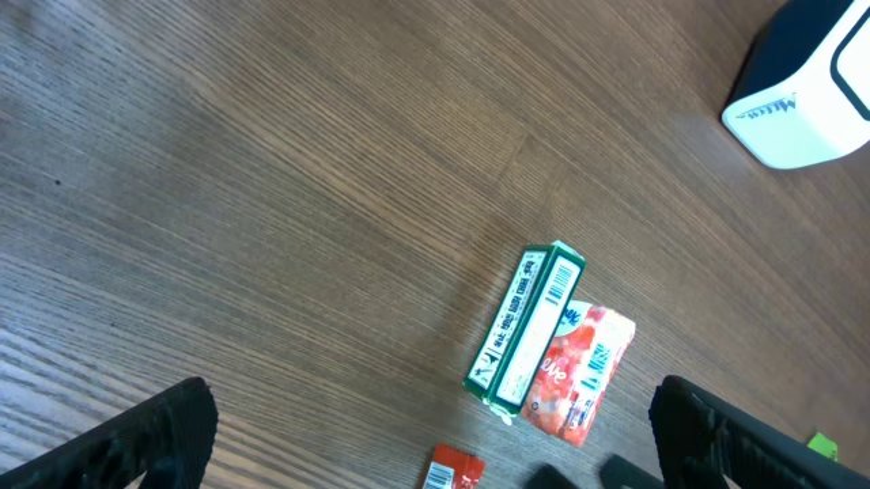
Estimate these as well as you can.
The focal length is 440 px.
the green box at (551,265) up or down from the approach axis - Down.
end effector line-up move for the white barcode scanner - Right by 25.4 cm; up by 1.9 cm.
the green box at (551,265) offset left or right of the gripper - Right by 6.4 cm.
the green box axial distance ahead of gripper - 14.4 cm.
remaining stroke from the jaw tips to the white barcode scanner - 24.7 cm.
